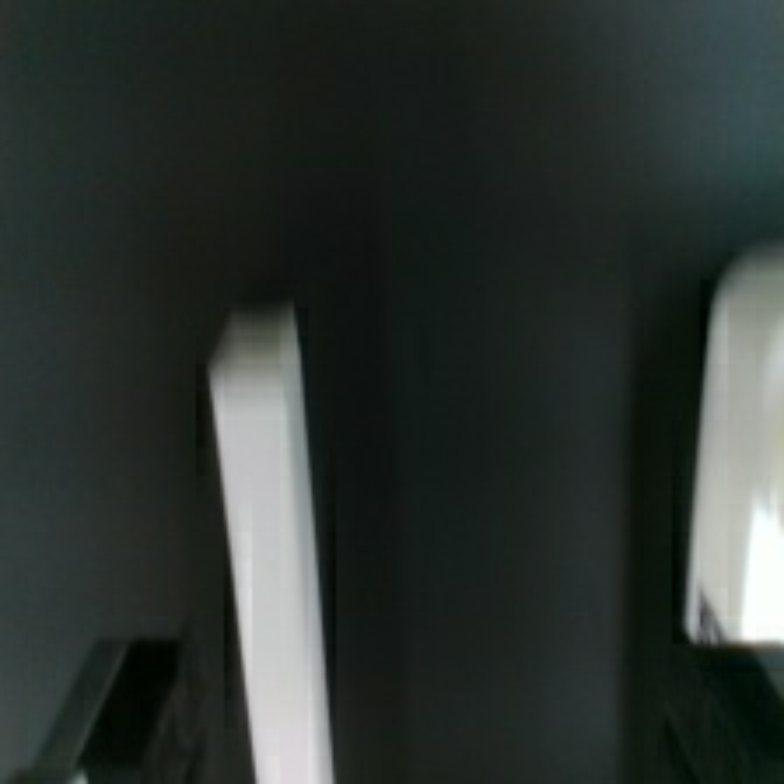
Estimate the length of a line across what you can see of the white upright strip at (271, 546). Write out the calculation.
Actual size: about 3.0 cm
Edge pixels: (230, 550), (317, 543)
Apparent size = sqrt((317 - 230)^2 + (550 - 543)^2) = 87 px
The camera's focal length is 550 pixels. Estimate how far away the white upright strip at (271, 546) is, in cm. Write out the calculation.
Depth = focal length * actual size / apparent size = 550 * 3.0 / 87 = 19.0 cm
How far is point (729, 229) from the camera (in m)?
0.19
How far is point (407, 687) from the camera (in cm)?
21.2
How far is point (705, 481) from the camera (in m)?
0.20
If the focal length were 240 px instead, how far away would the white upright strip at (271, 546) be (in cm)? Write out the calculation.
Depth = focal length * actual size / apparent size = 240 * 3.0 / 87 = 8.3 cm
